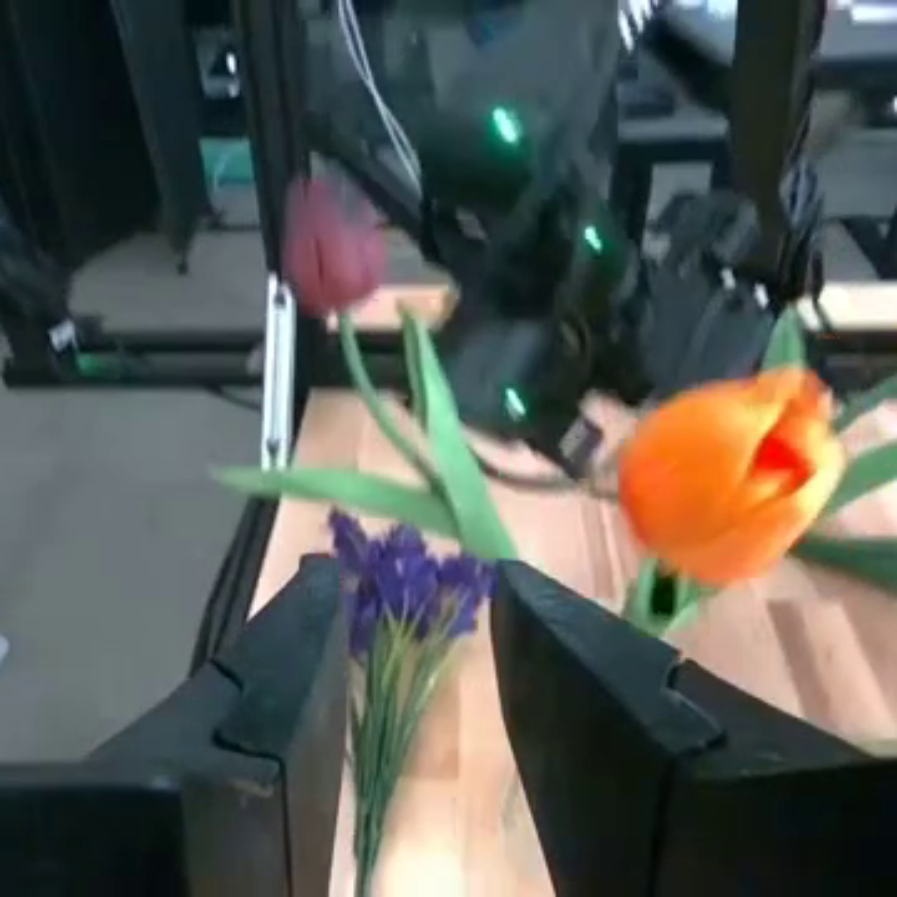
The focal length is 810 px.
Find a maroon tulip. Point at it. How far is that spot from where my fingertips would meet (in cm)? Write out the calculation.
Where the fingertips would meet: at (433, 583), depth ≈ 10.9 cm
Maroon tulip: at (335, 252), depth ≈ 25.8 cm
Forward = object depth - fingertip depth = 25.8 - 10.9 = 14.9 cm
Right of the fingertips ≈ -1.7 cm
Down from the fingertips ≈ -8.0 cm
Straight-line distance = √(forward² + right² + down²) = √(14.9² + (-1.7)² + (-8.0)²) = 17.0 cm
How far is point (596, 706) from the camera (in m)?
0.070
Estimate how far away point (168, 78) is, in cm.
257.4
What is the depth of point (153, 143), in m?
2.556
